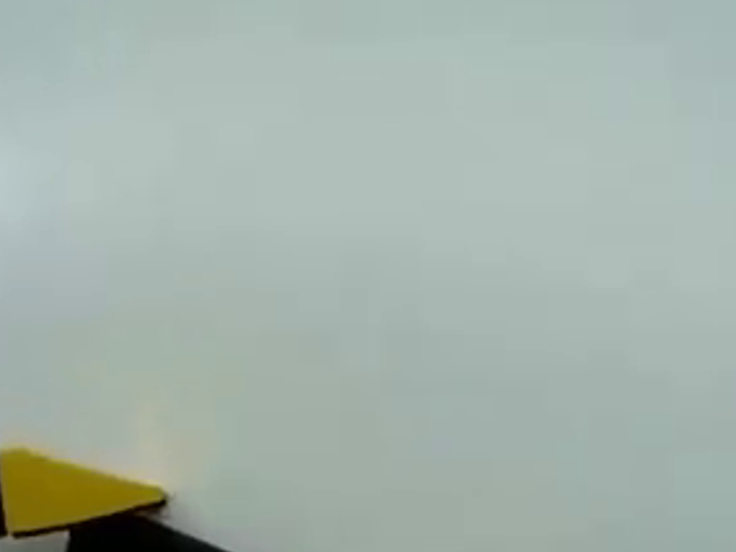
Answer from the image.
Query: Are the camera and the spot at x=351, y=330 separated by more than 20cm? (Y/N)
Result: N
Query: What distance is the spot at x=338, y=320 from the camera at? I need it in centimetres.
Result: Close to 13.5cm.
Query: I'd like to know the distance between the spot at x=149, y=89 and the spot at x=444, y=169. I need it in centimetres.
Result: Around 11.2cm.
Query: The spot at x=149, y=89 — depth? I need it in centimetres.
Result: Maybe 18.0cm.
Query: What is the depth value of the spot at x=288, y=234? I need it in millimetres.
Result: 146mm or so.
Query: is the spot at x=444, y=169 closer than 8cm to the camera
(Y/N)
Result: N
